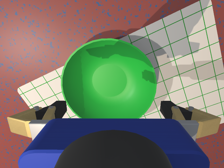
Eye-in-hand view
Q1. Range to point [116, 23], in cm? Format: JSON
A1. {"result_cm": 25.9}

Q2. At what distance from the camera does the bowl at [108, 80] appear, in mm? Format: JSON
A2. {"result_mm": 296}

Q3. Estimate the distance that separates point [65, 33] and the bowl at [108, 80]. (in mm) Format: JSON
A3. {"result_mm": 130}

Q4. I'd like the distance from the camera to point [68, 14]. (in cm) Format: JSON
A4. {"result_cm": 25.6}

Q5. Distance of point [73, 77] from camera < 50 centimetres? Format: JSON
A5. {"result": true}

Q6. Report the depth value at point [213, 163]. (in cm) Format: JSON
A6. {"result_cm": 37.5}

